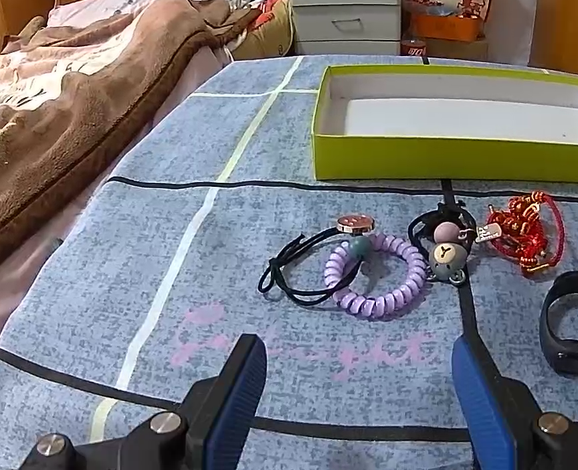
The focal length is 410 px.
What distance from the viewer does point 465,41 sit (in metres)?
1.439

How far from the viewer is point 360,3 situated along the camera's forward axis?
48.61 inches

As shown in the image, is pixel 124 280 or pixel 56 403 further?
pixel 124 280

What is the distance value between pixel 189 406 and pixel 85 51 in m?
1.335

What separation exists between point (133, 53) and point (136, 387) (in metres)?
0.892

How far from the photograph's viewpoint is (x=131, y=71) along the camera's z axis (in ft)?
2.488

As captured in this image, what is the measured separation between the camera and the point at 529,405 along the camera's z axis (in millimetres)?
76

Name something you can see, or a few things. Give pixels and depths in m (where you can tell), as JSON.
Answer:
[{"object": "red beaded bracelet", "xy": [524, 231]}, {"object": "empty lime-green box", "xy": [486, 164], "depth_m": 0.249}, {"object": "bear-charm tie", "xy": [446, 246]}, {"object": "purple coil bracelet", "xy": [379, 276]}]

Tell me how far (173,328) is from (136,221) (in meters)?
0.097

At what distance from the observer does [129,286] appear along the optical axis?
22.3 centimetres

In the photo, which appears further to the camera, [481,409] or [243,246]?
[243,246]

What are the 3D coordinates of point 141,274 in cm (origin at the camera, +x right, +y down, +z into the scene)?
(-8.7, 2.2, 22.9)

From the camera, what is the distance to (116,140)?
2.008 feet

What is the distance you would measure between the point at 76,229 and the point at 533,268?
0.959ft

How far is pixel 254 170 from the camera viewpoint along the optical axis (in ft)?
0.975

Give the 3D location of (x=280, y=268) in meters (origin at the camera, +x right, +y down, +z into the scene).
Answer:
(-0.005, 0.018, 0.220)

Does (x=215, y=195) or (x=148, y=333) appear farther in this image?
(x=215, y=195)

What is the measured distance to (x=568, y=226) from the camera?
21.3cm
